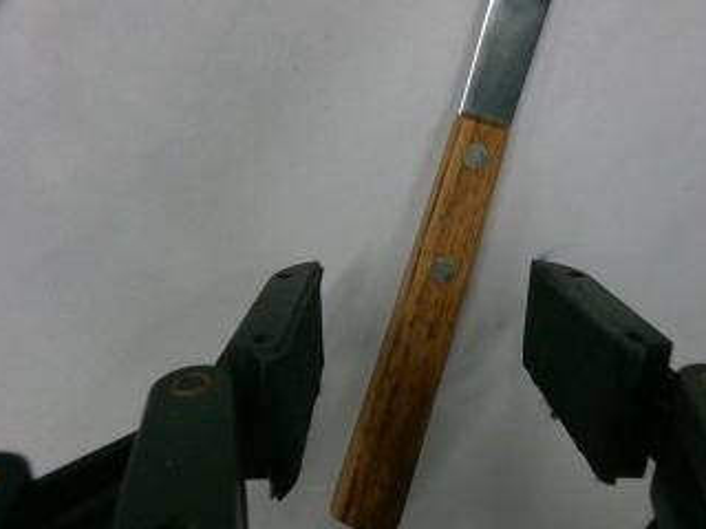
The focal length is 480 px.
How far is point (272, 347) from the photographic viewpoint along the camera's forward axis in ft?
0.23

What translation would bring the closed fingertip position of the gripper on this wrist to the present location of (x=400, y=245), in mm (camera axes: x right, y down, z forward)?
(-6, -12, 6)

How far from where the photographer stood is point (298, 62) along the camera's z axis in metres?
0.12

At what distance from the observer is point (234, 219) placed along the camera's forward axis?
0.402 ft

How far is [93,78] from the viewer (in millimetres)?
126

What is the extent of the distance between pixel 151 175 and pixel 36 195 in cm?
3.0

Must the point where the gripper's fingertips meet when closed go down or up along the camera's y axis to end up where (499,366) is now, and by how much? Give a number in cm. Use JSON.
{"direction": "down", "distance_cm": 1.8}

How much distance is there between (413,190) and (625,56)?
0.06 metres

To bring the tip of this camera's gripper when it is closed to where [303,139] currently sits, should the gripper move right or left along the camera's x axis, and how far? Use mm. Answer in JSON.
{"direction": "left", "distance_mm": 30}

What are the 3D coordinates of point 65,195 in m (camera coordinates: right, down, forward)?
(-0.073, -0.018, 0.127)

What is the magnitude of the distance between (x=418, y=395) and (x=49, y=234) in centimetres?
10.1

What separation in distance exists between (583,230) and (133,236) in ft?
0.37

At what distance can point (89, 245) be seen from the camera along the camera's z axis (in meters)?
0.13

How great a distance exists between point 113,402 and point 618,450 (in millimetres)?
115

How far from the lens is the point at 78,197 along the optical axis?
126mm

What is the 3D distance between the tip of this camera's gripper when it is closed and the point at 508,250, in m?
0.02

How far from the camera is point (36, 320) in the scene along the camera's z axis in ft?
0.42

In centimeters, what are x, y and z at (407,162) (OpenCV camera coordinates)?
(1.4, -2.6, 11.9)

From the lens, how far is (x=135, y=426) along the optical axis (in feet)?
0.41

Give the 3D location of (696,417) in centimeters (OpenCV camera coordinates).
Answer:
(3.9, 1.7, 5.1)

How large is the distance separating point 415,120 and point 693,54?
0.232 ft

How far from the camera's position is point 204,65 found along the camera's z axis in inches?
4.86
